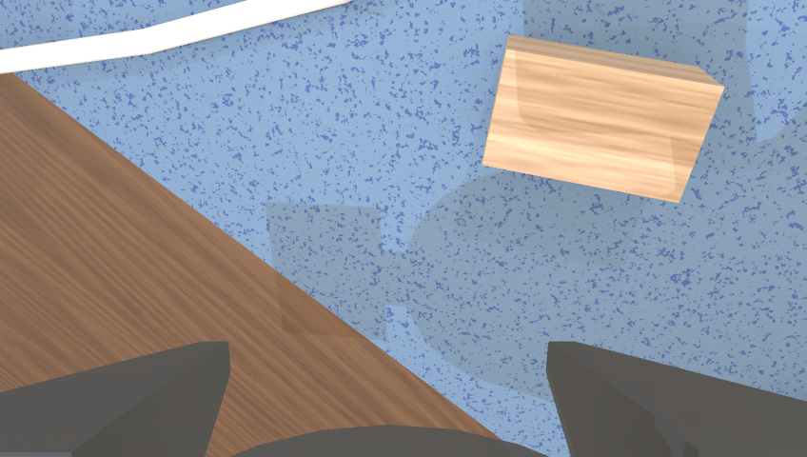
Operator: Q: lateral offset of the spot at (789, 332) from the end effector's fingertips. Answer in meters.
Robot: Approximately 0.101 meters to the right.
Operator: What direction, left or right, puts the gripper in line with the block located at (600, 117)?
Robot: Easy: right.
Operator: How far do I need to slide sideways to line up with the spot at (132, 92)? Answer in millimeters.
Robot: It's 66 millimeters to the left.
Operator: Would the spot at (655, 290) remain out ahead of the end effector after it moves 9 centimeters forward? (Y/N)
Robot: N
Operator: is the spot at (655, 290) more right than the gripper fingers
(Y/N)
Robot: Y
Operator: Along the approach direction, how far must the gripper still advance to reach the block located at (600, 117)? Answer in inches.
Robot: 0.6 inches.
